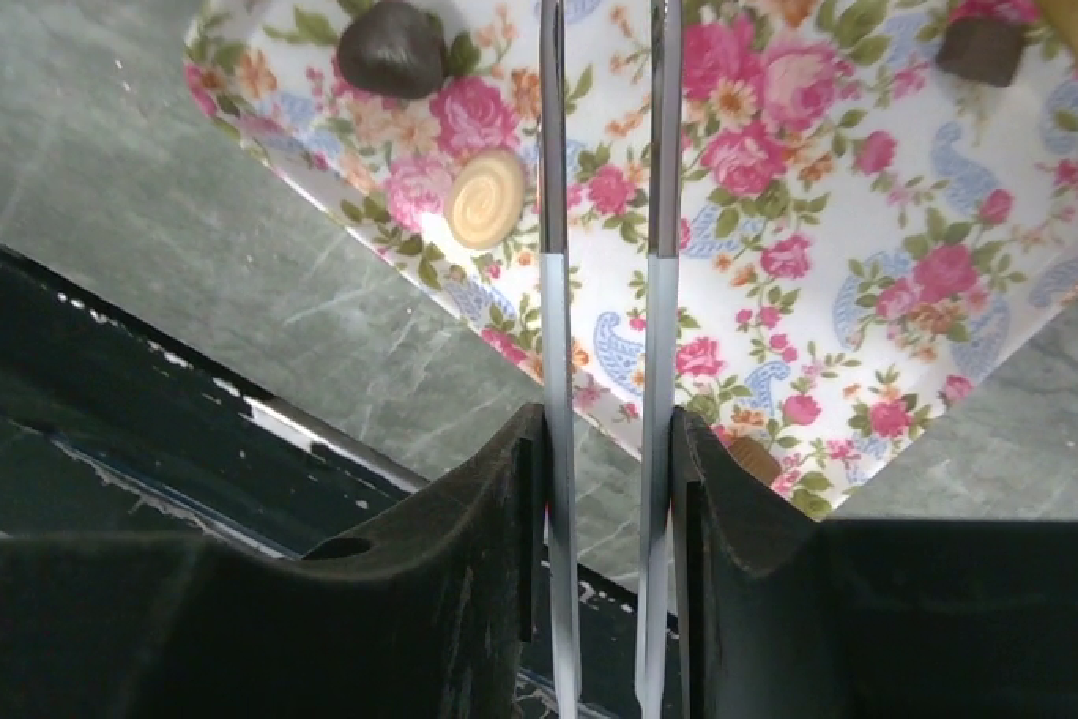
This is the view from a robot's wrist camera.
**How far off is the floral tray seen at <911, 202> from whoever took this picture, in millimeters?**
approx. 260 millimeters

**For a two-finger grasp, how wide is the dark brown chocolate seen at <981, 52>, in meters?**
approx. 0.026 meters

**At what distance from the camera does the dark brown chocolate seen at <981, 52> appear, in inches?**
approx. 8.9 inches

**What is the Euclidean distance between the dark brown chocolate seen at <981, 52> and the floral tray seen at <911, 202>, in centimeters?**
approx. 5.6 centimeters

